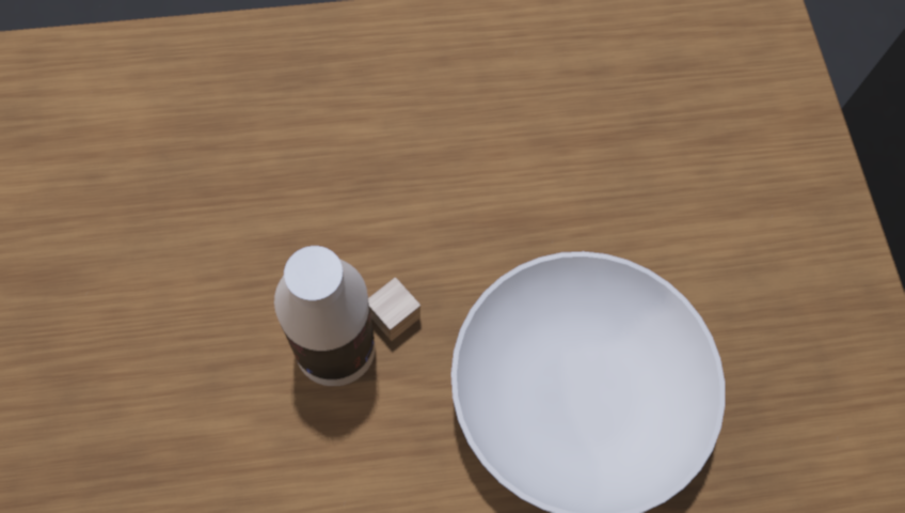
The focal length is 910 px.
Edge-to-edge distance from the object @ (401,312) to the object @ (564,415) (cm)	3.5
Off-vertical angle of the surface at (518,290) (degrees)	35
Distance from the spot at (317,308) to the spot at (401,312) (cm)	10.3
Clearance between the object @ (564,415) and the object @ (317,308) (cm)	5.1
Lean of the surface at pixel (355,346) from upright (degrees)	0
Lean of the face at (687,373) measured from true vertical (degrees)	45
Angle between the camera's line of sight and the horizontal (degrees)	67
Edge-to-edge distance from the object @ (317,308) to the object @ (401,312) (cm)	0.4
